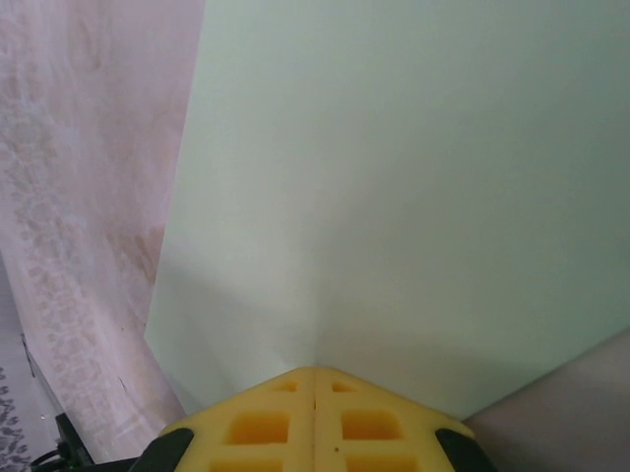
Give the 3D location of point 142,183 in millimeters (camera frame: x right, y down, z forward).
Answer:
(-62, -20, 137)

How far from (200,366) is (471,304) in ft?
0.357

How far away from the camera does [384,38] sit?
0.061 meters

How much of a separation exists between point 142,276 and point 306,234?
0.340ft

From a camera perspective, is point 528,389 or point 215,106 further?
point 215,106

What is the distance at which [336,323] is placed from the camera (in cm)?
8.5

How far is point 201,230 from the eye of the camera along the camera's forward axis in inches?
4.57

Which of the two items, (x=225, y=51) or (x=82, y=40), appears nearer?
(x=225, y=51)

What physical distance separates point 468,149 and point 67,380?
1.408 ft

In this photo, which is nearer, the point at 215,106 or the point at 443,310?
the point at 443,310

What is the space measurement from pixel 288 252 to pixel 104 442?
31.7cm

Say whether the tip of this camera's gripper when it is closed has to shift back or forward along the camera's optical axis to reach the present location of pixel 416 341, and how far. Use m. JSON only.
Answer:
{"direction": "back", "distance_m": 0.023}

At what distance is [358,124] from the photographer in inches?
2.70

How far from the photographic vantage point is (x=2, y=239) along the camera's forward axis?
45.8 cm

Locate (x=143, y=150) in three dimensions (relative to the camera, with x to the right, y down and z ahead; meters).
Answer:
(-0.059, -0.030, 0.131)

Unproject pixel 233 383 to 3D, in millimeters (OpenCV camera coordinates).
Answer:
(-26, 47, 125)

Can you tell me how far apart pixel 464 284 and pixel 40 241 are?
1.095 ft

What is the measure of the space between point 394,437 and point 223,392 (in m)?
0.078

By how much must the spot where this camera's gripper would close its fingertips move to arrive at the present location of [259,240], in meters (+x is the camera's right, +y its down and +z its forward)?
(-0.015, -0.035, 0.004)

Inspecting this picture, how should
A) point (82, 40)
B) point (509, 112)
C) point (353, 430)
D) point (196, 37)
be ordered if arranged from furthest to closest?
1. point (82, 40)
2. point (196, 37)
3. point (353, 430)
4. point (509, 112)

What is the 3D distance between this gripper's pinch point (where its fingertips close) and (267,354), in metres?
0.020

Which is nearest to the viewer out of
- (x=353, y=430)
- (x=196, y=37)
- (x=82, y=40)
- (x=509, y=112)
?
(x=509, y=112)

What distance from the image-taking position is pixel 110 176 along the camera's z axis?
15.8 centimetres

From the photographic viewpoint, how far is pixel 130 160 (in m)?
0.140

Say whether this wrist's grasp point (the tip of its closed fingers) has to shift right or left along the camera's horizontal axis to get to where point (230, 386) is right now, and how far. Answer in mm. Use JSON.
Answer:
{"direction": "left", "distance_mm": 28}

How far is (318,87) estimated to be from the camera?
73 millimetres

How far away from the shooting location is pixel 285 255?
91mm
